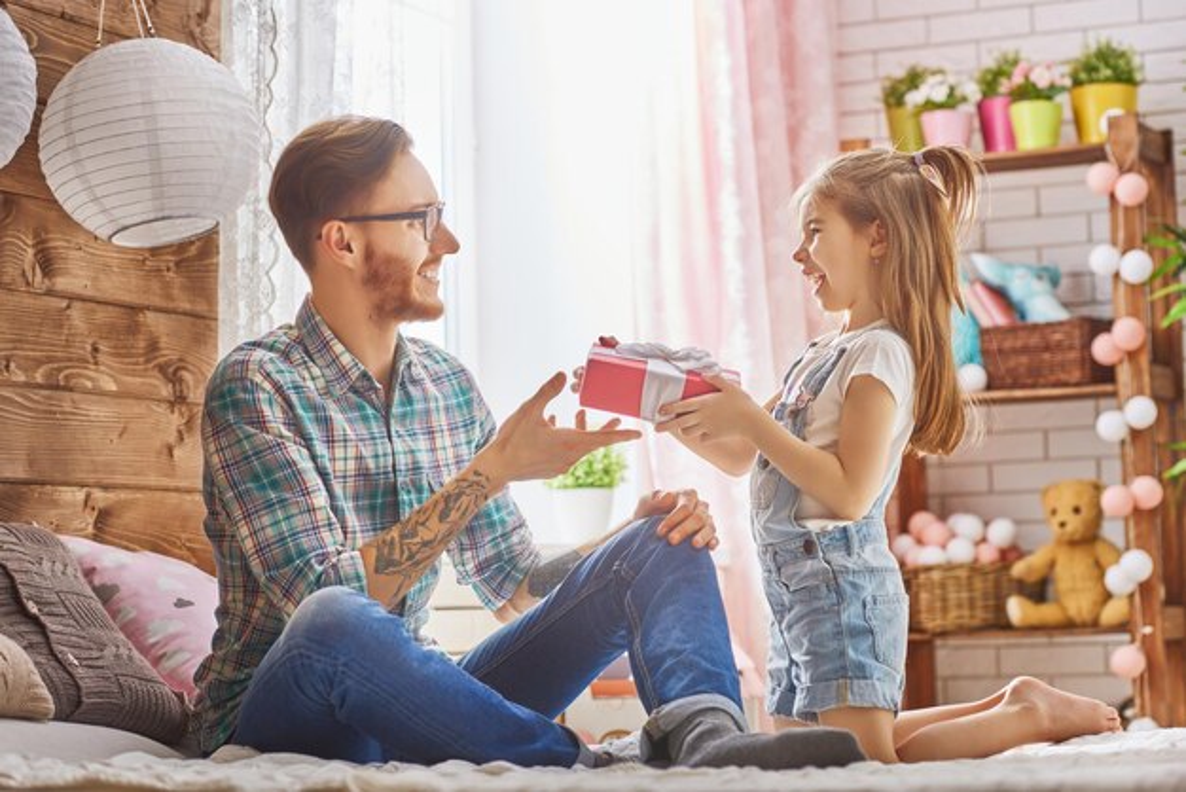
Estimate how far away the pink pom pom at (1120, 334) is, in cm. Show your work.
Edges: (1112, 323), (1144, 344)
Actual size ≈ 8.8 cm
Size in pixels = √((1144 - 1112)² + (344 - 323)²) = 38 px
Focal length ≈ 1740 px
Depth = focal length · actual size / size in pixels = 1740 · 8.8 / 38 = 402.9 cm
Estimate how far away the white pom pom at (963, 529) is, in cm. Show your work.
Edges: (947, 518), (984, 532)
Actual size ≈ 9.8 cm
Size in pixels = √((984 - 947)² + (532 - 518)²) = 40 px
Depth = focal length · actual size / size in pixels = 1740 · 9.8 / 40 = 426.3 cm
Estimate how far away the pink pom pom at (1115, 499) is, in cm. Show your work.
Edges: (1100, 501), (1134, 501)
Actual size ≈ 7.8 cm
Size in pixels = 1134 - 1100 = 34 px
Depth = focal length · actual size / size in pixels = 1740 · 7.8 / 34 = 399.2 cm
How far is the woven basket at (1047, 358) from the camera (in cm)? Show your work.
Edges: (981, 337), (1110, 329)
Actual size ≈ 30.7 cm
Size in pixels = √((1110 - 981)² + (337 - 329)²) = 129 px
Depth = focal length · actual size / size in pixels = 1740 · 30.7 / 129 = 414.1 cm
